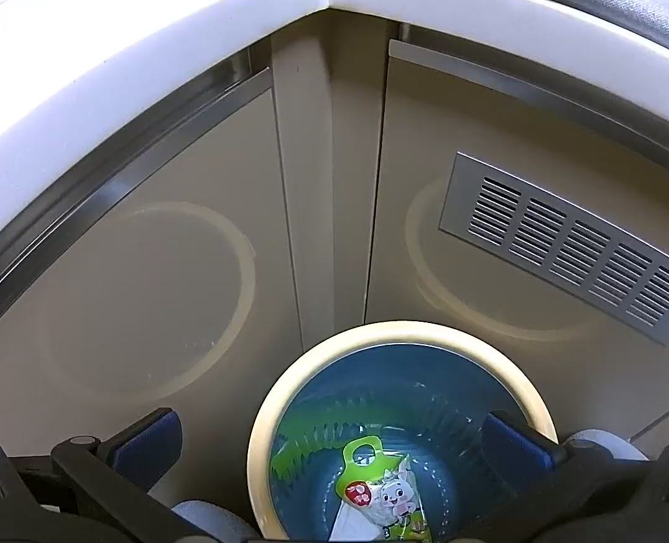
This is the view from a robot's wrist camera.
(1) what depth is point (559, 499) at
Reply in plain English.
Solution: About 6.8 cm from the camera.
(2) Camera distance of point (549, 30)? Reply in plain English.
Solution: Around 20.5 cm.
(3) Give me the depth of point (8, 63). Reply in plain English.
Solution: Approximately 17.2 cm.
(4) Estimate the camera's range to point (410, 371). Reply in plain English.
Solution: Point (410, 371) sits about 50.5 cm away.
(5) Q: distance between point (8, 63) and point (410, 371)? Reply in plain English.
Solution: Just about 47.0 cm.
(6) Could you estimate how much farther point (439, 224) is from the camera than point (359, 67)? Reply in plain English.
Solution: Point (439, 224) is 6.9 cm farther back.
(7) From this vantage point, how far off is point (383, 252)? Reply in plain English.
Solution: 45.6 cm or so.
